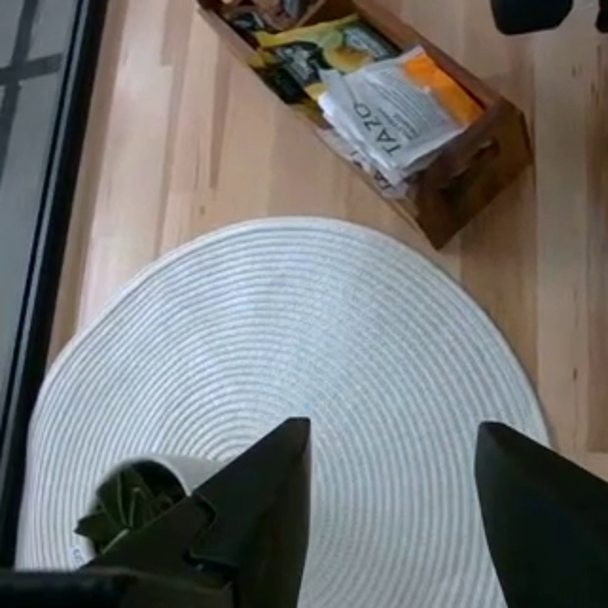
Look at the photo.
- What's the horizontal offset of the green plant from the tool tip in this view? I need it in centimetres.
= 11.6 to the left
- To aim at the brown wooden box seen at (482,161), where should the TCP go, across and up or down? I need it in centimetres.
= 6.1 to the right and 3.6 up
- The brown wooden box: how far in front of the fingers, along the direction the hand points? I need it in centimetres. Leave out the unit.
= 25.0
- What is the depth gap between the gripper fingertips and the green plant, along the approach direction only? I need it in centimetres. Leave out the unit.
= 16.9
